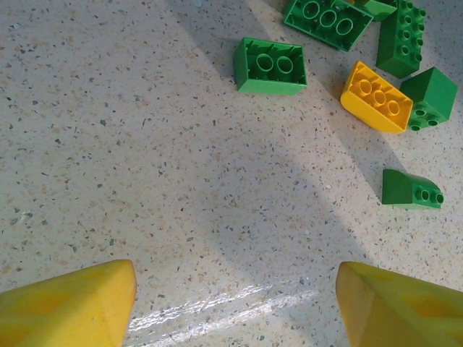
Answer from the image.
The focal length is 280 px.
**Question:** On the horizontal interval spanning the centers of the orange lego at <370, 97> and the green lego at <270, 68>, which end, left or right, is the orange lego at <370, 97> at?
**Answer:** Right

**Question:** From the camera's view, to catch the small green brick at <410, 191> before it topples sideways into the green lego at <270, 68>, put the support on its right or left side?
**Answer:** Left

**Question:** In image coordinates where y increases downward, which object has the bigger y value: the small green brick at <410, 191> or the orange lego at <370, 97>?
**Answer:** The small green brick

